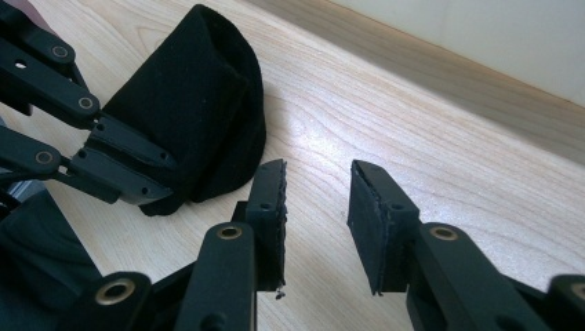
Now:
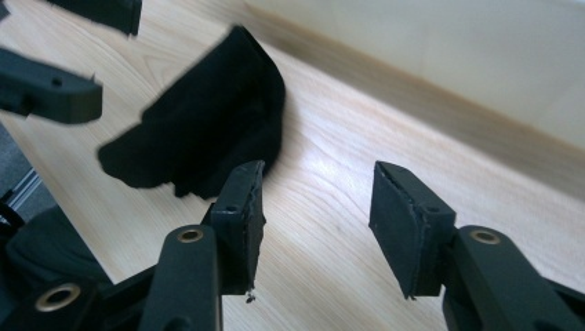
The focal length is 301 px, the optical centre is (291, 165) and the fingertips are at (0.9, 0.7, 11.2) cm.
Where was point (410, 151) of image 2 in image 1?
[426, 128]
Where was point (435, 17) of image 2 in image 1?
out of view
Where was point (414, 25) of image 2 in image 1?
out of view
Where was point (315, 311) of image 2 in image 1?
[313, 304]
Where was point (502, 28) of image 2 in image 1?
out of view
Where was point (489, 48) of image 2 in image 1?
out of view
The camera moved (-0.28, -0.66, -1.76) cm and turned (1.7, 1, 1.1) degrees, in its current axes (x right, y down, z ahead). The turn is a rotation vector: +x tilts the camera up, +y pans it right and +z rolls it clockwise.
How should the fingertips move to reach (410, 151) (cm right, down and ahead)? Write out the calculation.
Same point in image 1: (426, 128)
Lens distortion: small
Without the rotation = (426, 128) rotated by (-1.7, -1, -1.1) degrees = (419, 135)
Parallax in y = 135 - 151 = -16 px
Pixels from centre = 135 - 165 = -30 px
Depth = (focal length * move down - pixels from centre * move ahead) / parallax = (301 * (-0.66) - (-30) * (-1.76)) / (-16) = (-198.66 - 52.8) / (-16) = -251.46 / (-16) = 15.7 cm
Right of the camera = (x - centre x) * depth / focal length = (410 - 291) * 15.7 / 301 = 6.2 cm
Down from the camera = (y - centre y) * depth / focal length = (151 - 165) * 15.7 / 301 = -0.7 cm
Offset = (right, down, depth) - fingertips = (6.2, -0.7, 15.7) - (0.9, 0.7, 11.2) = (5.3, -1.4, 4.5) cm
Between the fingers? no
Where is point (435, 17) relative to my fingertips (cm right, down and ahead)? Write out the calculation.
Same point in image 1: out of view, so can't triangulate
Depth: about 12.3 cm
Right of the camera = (x - centre x) * depth / focal length = (435 - 291) * 12.3 / 301 = 5.9 cm
Down from the camera = (y - centre y) * depth / focal length = (17 - 165) * 12.3 / 301 = -6.0 cm
Offset = (right, down, depth) - fingertips = (5.9, -6.0, 12.3) - (0.9, 0.7, 11.2) = (5.0, -6.7, 1.1) cm
Between the fingers? no
